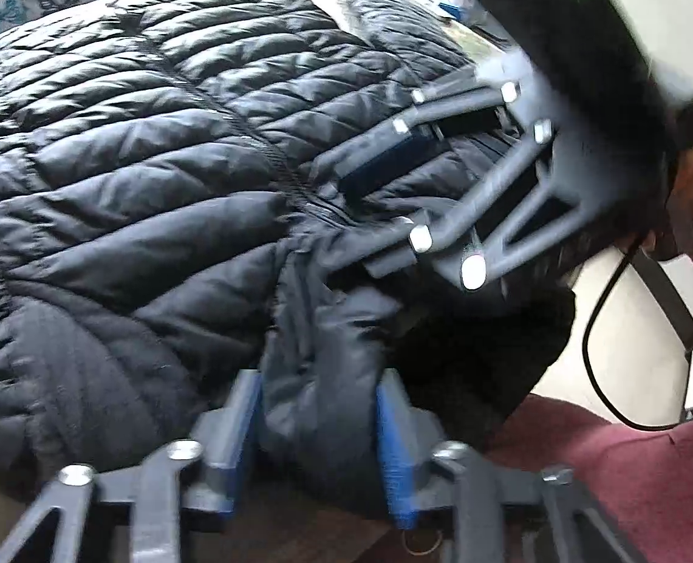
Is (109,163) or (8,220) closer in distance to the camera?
(8,220)

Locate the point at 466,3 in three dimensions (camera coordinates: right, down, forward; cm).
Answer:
(61.6, -135.4, 138.5)

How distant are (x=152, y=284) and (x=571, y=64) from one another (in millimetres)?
186

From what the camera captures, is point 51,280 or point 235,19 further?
point 235,19

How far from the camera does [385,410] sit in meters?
0.100

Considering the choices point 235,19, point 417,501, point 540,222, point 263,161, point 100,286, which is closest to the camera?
point 417,501

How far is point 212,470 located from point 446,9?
1951 millimetres

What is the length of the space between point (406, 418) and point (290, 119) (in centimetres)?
21.1

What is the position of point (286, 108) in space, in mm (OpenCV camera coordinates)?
(-41, -123, 243)

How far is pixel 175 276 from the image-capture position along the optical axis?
0.160 metres

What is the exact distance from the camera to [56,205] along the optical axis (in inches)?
5.78

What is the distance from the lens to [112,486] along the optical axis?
61 mm

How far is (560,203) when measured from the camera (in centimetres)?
9.9

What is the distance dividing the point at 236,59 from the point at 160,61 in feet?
0.233

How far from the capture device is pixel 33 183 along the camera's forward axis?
14.8 cm

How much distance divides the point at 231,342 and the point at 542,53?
16.7cm

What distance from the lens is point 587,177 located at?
93 millimetres

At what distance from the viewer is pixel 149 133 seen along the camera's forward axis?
191 mm

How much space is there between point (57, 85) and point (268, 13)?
0.821ft

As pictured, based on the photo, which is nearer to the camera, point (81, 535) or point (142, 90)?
point (81, 535)

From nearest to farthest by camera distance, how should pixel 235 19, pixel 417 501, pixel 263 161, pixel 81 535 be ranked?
pixel 81 535 < pixel 417 501 < pixel 263 161 < pixel 235 19

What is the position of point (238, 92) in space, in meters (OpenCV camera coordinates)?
(-0.079, -0.144, 0.248)

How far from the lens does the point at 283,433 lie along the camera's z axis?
0.426ft
